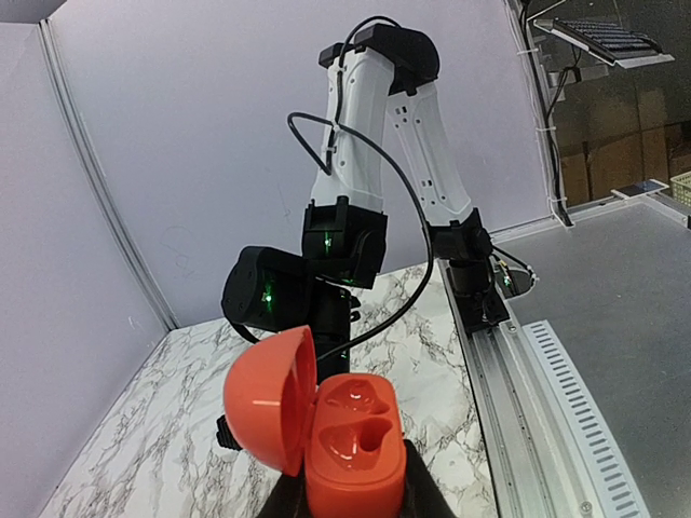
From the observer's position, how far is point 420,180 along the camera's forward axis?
18.65 inches

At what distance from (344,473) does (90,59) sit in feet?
3.383

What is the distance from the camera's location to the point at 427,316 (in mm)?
563

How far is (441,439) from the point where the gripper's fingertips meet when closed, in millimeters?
306

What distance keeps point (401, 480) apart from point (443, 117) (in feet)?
2.284

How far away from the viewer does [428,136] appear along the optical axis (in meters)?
0.430

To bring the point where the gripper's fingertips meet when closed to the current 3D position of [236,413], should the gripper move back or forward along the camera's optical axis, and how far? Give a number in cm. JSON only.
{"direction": "back", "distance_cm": 2.3}

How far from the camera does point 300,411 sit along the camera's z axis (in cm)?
7.7

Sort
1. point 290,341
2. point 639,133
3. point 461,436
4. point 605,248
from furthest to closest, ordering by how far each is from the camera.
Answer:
point 639,133 > point 605,248 > point 461,436 > point 290,341

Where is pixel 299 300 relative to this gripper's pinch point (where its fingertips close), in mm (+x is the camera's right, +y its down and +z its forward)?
(-46, -24, 215)

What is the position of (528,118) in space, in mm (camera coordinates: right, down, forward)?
(354, -297, 633)

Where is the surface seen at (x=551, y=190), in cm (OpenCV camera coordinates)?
(42.2, -16.1, 68.3)

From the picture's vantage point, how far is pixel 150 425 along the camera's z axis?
533mm

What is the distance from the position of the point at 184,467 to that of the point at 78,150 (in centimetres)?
80.2

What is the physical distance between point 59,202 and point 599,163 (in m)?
2.903

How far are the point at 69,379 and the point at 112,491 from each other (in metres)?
0.300

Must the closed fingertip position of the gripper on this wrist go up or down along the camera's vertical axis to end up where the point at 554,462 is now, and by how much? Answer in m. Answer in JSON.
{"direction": "down", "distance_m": 0.134}

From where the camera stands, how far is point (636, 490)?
0.209 metres

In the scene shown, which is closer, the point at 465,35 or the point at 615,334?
the point at 615,334

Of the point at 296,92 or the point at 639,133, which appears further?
the point at 639,133

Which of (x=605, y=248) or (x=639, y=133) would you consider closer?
(x=605, y=248)

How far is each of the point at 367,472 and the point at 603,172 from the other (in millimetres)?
2833

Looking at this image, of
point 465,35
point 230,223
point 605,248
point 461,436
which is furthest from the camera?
point 230,223

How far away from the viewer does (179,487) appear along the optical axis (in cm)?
39.0

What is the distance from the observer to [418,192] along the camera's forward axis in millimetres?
508

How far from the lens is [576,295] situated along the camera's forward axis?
47.5cm

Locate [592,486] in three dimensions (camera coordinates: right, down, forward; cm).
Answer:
(21.5, 19.7, 23.6)
